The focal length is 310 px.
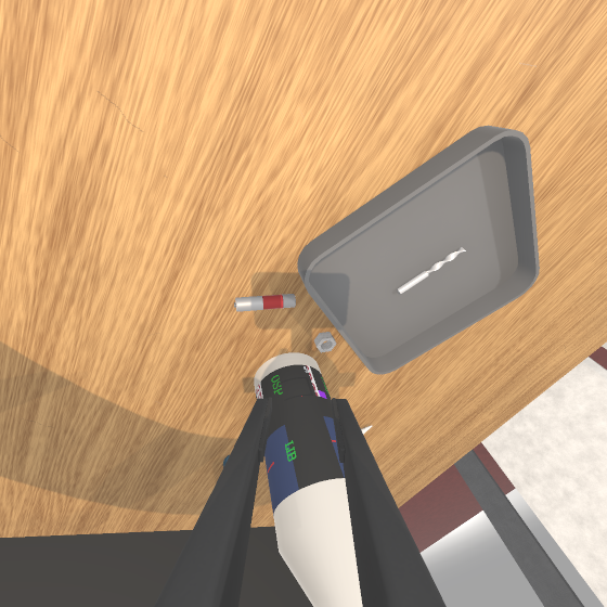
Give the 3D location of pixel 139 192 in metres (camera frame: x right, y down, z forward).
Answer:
(-0.093, -0.063, 0.176)

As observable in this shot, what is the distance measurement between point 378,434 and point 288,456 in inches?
9.15

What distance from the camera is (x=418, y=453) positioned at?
0.464m

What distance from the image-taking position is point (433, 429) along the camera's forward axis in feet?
1.412

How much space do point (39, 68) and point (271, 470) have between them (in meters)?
0.249

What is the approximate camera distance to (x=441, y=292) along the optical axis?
275mm

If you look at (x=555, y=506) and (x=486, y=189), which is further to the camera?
(x=555, y=506)

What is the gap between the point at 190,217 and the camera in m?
0.190

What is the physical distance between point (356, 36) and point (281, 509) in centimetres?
26.7

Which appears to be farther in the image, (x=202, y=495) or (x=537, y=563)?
(x=537, y=563)

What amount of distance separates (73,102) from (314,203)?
0.133m

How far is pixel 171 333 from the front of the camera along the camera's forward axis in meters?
0.235

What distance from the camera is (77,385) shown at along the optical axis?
0.794 feet

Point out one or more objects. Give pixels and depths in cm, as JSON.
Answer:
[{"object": "tray", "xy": [423, 239], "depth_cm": 23.7}, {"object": "nut", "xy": [326, 344], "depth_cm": 27.9}, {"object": "bottle", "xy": [308, 481], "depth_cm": 19.0}, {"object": "battery", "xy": [265, 302], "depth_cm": 22.8}]

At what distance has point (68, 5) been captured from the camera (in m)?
0.130

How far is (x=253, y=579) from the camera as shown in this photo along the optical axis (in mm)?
594

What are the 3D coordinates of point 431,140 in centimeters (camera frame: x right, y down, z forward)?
(8.2, -10.4, 19.9)

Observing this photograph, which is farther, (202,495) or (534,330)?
(202,495)
